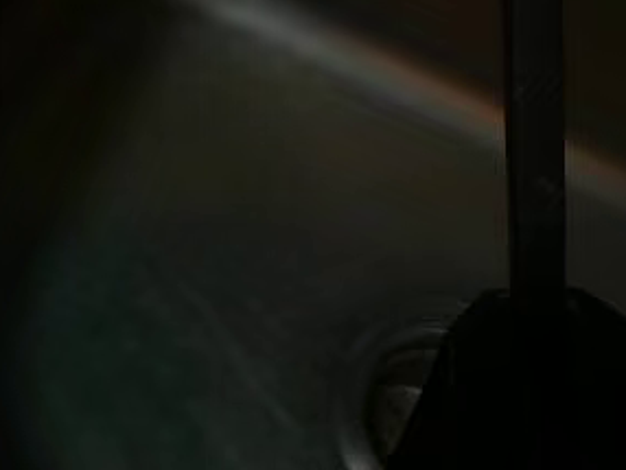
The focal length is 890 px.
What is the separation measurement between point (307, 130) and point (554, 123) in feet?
1.082

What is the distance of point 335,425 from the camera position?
366 millimetres

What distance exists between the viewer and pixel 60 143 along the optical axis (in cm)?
37.4

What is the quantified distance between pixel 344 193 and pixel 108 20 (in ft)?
0.403

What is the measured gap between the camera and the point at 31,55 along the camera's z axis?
0.369 metres

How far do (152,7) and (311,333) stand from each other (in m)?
0.156

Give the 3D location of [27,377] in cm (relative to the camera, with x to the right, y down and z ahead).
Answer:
(-10.2, 5.1, 34.7)

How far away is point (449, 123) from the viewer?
424 millimetres

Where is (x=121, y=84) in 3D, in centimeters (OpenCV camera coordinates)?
(-7.8, -6.4, 38.5)

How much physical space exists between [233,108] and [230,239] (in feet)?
0.198

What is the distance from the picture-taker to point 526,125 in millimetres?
82

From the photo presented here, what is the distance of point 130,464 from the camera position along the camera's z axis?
0.345m

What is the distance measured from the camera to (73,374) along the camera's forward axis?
0.350 meters

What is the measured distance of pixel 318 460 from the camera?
1.182 ft

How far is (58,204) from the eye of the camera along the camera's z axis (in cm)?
36.9

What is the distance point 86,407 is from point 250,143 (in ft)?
0.420

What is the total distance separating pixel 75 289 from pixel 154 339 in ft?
0.115

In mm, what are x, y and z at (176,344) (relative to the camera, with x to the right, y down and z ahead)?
(-52, 41, 362)
